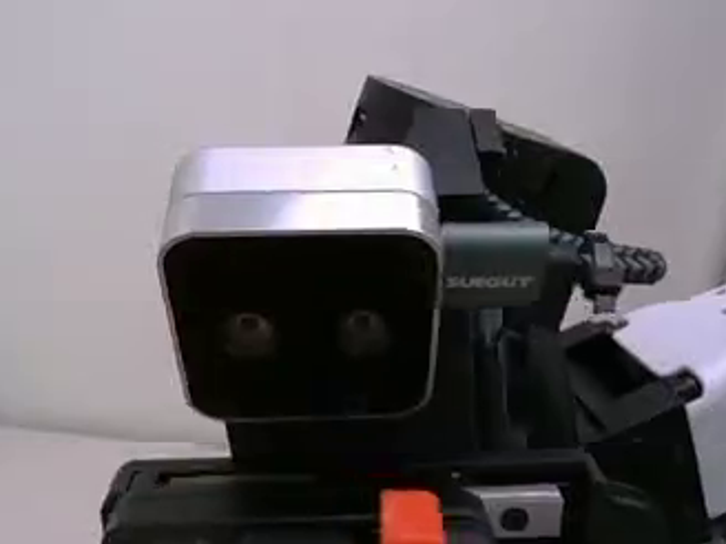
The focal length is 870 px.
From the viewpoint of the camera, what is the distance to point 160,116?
0.871m

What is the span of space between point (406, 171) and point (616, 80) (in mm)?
774

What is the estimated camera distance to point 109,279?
924mm

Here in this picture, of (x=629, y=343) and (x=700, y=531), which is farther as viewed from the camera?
(x=629, y=343)

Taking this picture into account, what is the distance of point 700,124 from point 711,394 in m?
0.672

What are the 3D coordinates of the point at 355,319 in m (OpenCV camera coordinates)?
(-0.001, 0.008, 0.137)

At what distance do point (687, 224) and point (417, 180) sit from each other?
828mm

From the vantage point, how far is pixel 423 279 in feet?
0.433

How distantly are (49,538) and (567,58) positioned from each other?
0.666 metres

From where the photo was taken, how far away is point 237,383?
14.4cm

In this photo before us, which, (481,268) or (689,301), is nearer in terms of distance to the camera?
(481,268)

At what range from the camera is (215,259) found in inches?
5.07

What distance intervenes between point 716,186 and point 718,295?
2.089 ft

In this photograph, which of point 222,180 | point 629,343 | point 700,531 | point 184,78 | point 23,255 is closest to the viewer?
point 222,180

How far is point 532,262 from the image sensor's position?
14.4cm

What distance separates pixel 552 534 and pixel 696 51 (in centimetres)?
77.3

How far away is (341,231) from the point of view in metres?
0.126

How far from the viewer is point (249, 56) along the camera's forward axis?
85.3 cm

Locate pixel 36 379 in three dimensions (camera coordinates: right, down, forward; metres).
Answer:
(-0.362, 0.120, 0.963)

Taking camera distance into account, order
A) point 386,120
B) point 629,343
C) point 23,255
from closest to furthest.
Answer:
point 386,120
point 629,343
point 23,255

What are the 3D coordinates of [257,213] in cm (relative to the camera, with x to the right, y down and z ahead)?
(-1.5, -0.8, 12.8)

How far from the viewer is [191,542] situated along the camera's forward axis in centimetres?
15.6
